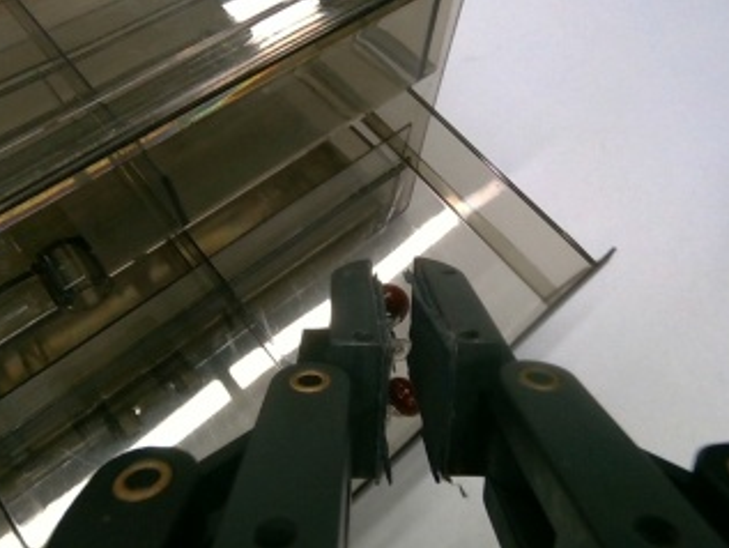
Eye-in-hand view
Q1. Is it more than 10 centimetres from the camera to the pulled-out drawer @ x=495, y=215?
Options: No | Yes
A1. Yes

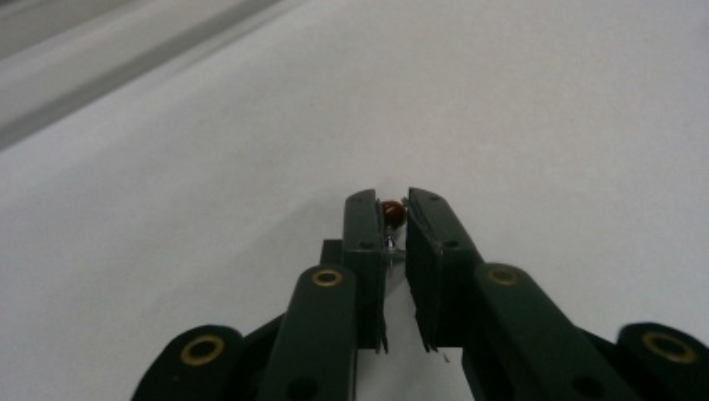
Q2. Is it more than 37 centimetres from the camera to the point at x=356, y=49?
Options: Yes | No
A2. No

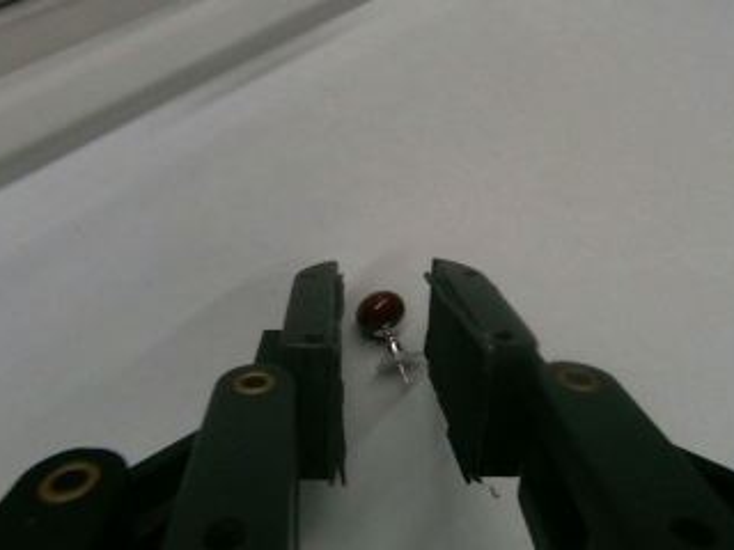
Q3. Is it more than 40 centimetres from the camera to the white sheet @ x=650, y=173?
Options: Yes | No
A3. No

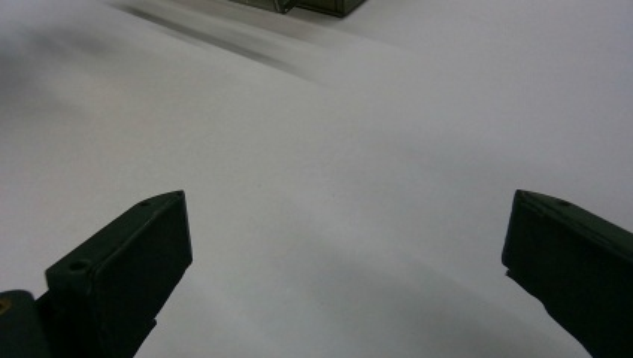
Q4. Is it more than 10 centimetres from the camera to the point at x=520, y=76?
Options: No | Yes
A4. Yes

